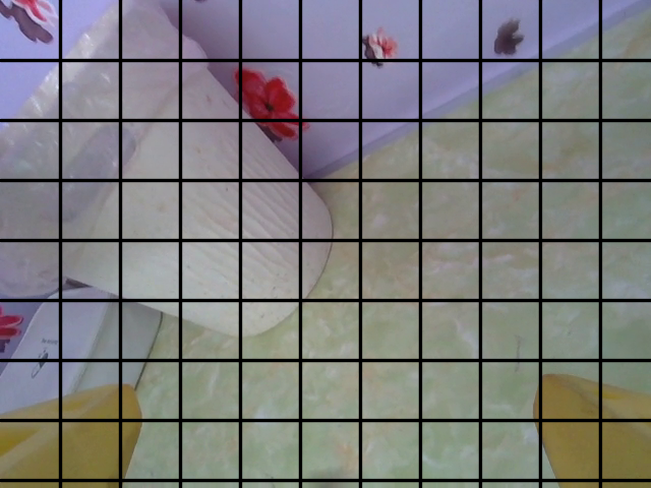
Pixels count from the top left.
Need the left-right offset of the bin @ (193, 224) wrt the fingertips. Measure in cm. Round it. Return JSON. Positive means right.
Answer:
{"right_cm": -11}
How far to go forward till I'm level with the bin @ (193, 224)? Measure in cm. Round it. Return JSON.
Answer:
{"result_cm": 24}
